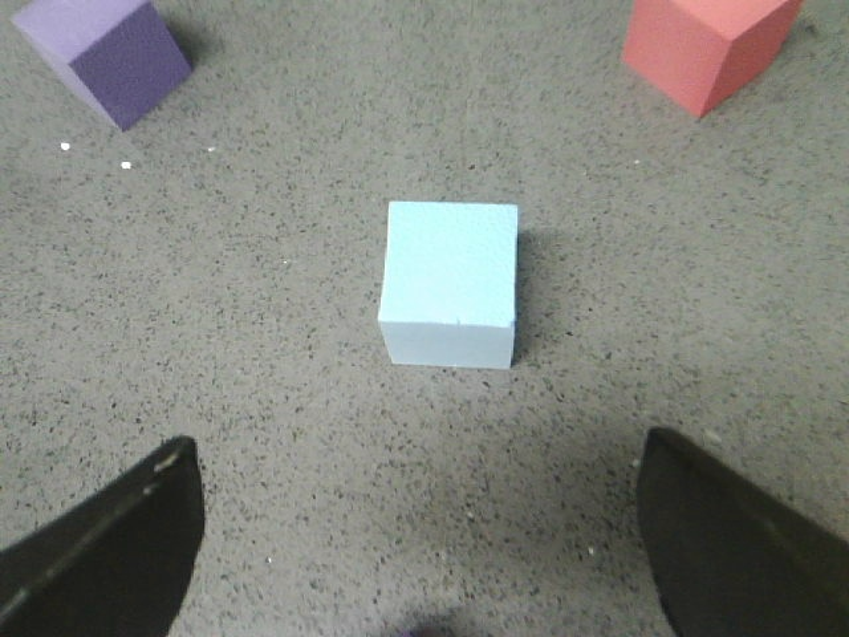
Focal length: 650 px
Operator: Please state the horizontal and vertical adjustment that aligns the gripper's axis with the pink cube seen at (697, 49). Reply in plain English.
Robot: The sideways and vertical offset from the gripper's axis to the pink cube seen at (697, 49) is 13.8 cm right and 7.4 cm up.
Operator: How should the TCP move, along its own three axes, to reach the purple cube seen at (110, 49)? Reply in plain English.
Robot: Move the gripper 17.9 cm left, 7.4 cm up and 29.8 cm forward.
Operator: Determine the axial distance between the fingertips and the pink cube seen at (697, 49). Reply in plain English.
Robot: I'd say 26.9 cm.
